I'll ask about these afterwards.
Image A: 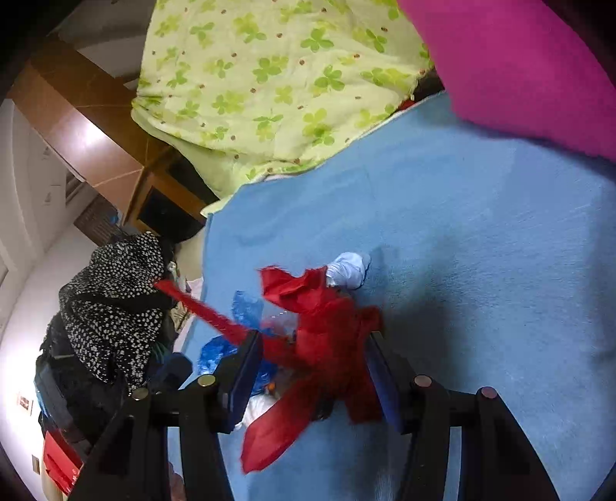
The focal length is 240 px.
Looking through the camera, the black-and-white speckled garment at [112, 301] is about 57.4 centimeters away.
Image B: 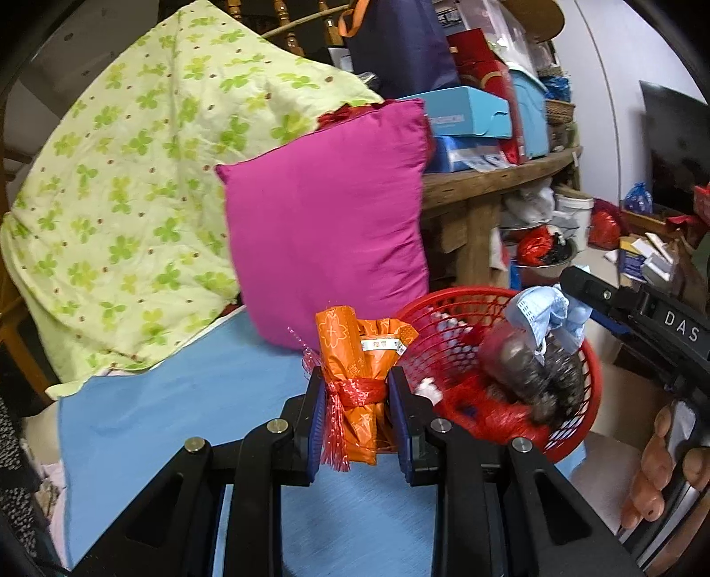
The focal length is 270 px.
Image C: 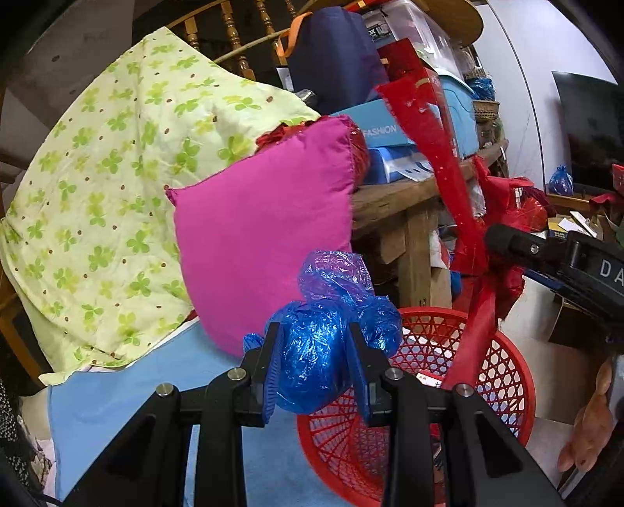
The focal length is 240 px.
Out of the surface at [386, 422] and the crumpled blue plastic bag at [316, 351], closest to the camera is the surface at [386, 422].
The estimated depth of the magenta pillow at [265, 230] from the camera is 28.9 centimeters.
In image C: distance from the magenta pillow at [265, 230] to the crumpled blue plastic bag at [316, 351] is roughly 20.6 centimeters
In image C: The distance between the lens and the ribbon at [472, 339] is 10.0 centimeters.
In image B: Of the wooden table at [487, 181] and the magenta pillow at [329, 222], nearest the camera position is the magenta pillow.
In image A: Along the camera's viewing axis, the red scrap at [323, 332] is 14.0 centimeters out.
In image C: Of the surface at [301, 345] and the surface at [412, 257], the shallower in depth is the surface at [301, 345].
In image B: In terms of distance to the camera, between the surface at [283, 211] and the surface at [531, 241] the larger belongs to the surface at [531, 241].
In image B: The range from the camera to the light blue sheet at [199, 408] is 42.4 centimeters.
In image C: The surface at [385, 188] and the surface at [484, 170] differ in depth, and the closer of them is the surface at [484, 170].
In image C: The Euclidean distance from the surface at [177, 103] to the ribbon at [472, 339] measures 85.9 centimeters.
